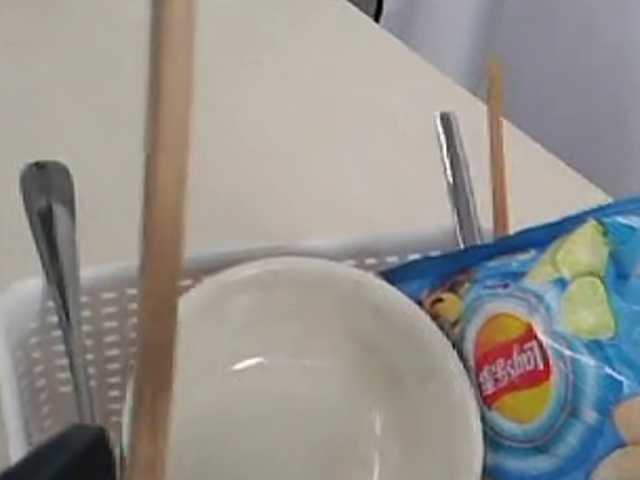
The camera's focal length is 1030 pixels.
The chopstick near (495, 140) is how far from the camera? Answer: 0.587 m
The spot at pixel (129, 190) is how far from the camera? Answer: 0.566 m
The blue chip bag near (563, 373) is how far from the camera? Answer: 0.347 m
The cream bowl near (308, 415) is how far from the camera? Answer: 0.424 m
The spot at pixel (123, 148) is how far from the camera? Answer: 0.593 m
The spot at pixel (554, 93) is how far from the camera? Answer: 0.953 m
